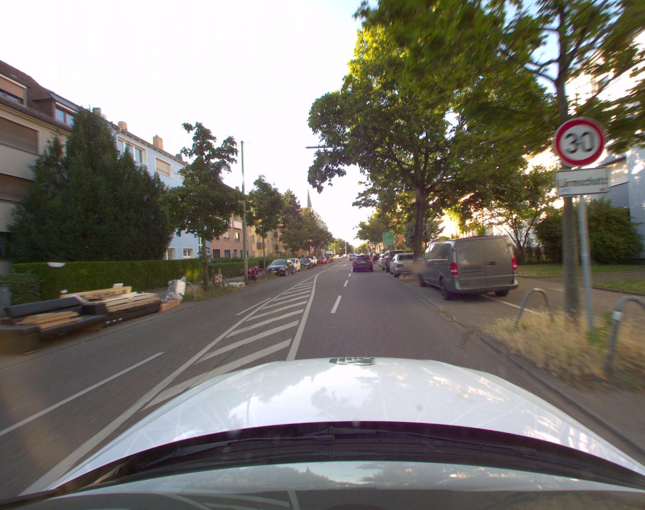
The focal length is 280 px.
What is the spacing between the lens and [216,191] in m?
13.6

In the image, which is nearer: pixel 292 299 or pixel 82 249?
pixel 292 299

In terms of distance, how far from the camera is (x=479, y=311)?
641 cm

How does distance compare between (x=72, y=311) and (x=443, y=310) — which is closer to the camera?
(x=443, y=310)

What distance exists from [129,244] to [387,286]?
14365 mm

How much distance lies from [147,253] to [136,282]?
3.30m

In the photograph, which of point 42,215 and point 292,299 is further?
point 42,215

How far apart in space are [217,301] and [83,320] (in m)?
4.70

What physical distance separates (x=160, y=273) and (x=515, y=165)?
17.8 metres

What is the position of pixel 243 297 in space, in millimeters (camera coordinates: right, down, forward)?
(-3318, 1778, 12459)

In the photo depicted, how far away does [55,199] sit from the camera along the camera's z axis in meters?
17.0

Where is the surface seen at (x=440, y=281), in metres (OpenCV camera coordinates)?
(3.86, 0.84, 8.79)

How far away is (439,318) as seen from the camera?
20.0ft

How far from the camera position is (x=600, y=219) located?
1293cm

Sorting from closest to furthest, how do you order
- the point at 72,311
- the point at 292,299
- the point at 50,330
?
1. the point at 50,330
2. the point at 72,311
3. the point at 292,299

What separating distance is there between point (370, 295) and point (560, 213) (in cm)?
1509

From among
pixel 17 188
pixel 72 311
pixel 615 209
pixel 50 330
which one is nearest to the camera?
pixel 50 330

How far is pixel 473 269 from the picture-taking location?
24.3 ft

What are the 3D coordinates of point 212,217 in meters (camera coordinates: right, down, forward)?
(-5.06, -1.76, 13.66)

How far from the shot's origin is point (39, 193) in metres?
16.3

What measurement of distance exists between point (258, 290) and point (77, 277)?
7.02 m

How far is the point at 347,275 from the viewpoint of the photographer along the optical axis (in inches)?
769

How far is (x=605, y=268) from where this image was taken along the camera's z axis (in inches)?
436
